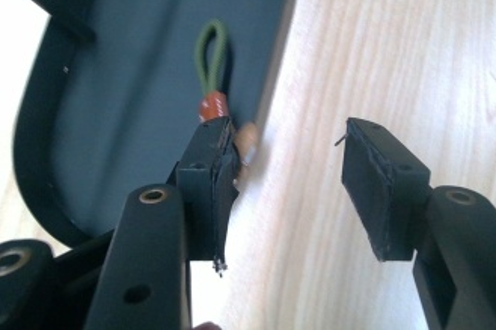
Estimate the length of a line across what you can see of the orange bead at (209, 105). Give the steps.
Real size ~ 1.9 cm
Edge pixels: (199, 107), (226, 103)
Apparent size = sqrt((226 - 199)**2 + (107 - 103)**2) = 27 px
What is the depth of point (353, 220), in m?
0.23
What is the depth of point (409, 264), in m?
0.23
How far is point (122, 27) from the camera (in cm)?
25.2
